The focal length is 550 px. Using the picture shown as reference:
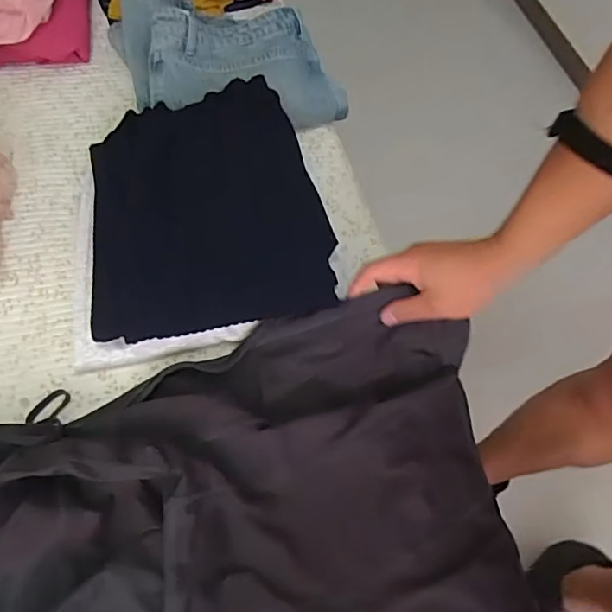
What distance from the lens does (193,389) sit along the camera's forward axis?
1.904ft

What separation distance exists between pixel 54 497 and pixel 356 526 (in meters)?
0.292

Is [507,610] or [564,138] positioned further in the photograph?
[507,610]

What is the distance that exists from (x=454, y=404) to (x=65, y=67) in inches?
27.27

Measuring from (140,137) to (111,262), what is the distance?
17.4 centimetres

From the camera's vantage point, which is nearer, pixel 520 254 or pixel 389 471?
pixel 520 254

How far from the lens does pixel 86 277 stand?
57.2 centimetres

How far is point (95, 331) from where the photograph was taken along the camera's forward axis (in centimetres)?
52.9

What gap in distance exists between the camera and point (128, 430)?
0.525 metres

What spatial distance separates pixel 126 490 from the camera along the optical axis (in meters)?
0.502

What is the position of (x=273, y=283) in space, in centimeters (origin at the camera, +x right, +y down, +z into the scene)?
(-3.8, -2.5, 59.8)

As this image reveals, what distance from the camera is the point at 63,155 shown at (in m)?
0.683

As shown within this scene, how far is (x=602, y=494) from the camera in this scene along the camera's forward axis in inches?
52.32

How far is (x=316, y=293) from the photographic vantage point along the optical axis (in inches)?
23.76

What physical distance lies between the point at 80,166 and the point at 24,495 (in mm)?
429

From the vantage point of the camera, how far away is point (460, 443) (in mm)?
622

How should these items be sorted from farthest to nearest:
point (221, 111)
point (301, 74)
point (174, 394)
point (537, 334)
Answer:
point (537, 334), point (301, 74), point (221, 111), point (174, 394)

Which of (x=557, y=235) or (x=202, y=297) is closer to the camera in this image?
(x=557, y=235)

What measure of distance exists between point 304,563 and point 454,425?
0.212 meters

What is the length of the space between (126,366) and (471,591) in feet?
1.326

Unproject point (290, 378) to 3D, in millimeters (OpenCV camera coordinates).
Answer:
(-21, 76, 602)

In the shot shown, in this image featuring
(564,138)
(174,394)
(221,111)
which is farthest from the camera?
(221,111)

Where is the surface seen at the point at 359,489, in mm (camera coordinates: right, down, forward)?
(48, 183, 580)
